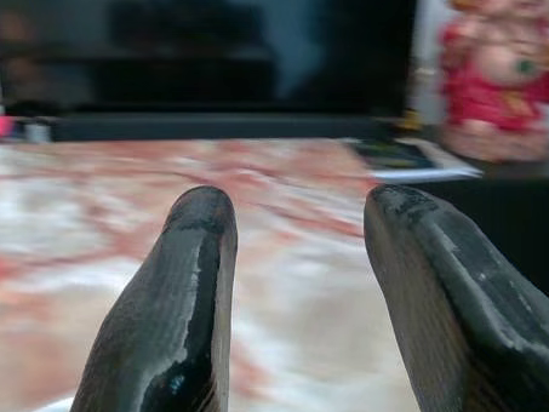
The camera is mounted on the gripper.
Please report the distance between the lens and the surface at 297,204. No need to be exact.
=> 56 cm.
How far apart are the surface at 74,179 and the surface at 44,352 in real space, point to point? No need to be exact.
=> 33 cm.
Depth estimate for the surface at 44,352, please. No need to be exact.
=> 34 cm.
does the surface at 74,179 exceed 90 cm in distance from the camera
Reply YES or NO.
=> NO.
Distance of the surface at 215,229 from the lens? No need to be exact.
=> 8 cm.
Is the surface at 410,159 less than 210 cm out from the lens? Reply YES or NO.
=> YES.
